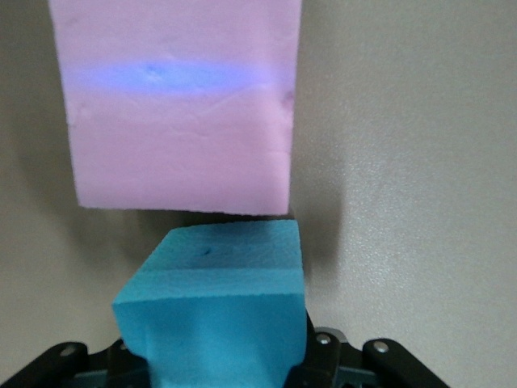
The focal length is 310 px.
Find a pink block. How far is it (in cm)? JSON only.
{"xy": [178, 86], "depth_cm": 7.8}
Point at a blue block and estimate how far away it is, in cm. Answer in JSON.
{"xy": [211, 310], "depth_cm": 9.2}
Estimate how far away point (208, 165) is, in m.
0.08
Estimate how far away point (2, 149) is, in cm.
14.6
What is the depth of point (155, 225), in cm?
15.1
